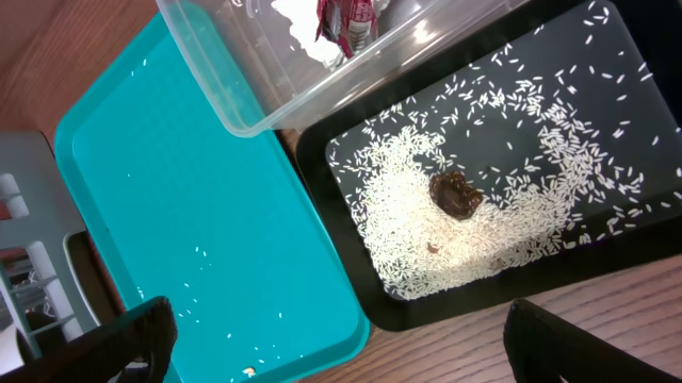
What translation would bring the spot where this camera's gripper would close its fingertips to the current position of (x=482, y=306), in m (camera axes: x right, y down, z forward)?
(0.113, 0.056, 0.174)

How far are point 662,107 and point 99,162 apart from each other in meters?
0.575

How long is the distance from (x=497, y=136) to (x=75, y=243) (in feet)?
1.713

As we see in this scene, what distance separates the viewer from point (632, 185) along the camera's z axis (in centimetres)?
24.7

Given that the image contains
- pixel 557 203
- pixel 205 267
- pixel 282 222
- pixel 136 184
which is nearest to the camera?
pixel 557 203

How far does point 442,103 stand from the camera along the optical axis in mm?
289

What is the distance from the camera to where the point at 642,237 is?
0.245 meters

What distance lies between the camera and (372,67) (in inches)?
9.17

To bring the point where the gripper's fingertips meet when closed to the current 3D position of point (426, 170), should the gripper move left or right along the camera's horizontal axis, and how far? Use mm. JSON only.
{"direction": "right", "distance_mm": 77}

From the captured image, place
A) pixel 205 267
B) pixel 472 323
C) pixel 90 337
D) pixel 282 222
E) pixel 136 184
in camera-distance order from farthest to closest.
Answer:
pixel 136 184 > pixel 205 267 > pixel 282 222 > pixel 472 323 > pixel 90 337

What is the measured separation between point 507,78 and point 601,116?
0.071 meters

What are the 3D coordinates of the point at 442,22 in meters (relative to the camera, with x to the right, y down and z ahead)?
(0.069, -0.111, 0.227)

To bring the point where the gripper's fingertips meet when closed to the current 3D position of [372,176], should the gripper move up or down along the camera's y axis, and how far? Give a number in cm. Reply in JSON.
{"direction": "up", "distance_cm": 4.8}

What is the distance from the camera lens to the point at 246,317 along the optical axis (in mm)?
385

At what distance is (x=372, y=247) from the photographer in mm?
324

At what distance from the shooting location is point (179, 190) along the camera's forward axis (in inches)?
15.82

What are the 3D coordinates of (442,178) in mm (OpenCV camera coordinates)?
(88, -10, 291)

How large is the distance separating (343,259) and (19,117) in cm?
53.3

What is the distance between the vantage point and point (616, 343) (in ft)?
0.866

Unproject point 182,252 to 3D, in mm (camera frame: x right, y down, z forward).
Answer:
(-185, 75, 410)

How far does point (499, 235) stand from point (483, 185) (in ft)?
0.141

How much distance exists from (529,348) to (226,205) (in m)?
0.342

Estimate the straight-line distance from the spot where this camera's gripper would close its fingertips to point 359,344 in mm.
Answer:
255

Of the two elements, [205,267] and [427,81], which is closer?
[427,81]

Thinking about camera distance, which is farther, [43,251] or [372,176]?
[43,251]

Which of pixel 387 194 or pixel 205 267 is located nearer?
pixel 387 194

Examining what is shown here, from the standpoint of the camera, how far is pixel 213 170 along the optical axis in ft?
1.251
